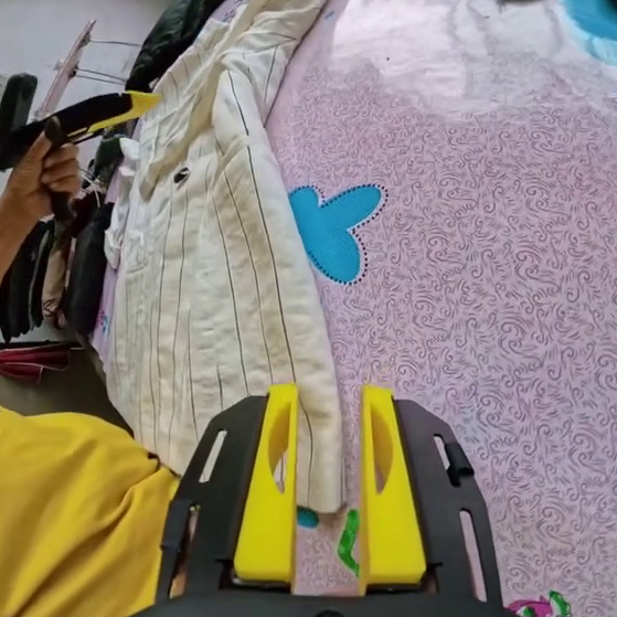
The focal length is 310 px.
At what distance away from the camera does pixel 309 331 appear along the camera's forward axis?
0.574ft

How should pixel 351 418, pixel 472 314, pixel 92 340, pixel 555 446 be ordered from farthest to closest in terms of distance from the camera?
1. pixel 92 340
2. pixel 351 418
3. pixel 472 314
4. pixel 555 446

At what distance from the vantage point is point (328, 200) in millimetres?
190

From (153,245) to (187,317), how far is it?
16.7 centimetres

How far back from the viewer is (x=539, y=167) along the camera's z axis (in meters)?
0.113

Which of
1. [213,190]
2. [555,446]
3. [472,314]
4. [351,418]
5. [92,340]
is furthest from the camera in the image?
[92,340]

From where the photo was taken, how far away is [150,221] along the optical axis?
0.408 meters

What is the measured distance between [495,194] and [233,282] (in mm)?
180

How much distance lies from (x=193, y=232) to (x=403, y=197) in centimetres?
20.6

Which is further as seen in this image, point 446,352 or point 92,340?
point 92,340

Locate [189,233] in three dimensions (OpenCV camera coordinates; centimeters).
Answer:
(-11.5, -7.7, 29.2)

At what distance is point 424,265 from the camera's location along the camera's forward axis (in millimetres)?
144

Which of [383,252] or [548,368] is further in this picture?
[383,252]

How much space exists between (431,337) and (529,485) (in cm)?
7.8

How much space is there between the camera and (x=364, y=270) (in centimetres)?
16.6

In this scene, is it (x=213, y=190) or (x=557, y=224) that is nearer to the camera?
(x=557, y=224)

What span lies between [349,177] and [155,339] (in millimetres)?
249

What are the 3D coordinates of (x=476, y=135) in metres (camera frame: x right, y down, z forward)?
(0.082, -0.093, 0.135)

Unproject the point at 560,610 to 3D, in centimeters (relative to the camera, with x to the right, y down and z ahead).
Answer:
(11.0, 11.9, 5.8)

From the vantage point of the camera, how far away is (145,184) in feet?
1.432

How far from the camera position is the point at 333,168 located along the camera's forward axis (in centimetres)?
19.2

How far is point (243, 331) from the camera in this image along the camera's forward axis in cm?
21.7

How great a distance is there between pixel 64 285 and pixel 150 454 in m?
0.914
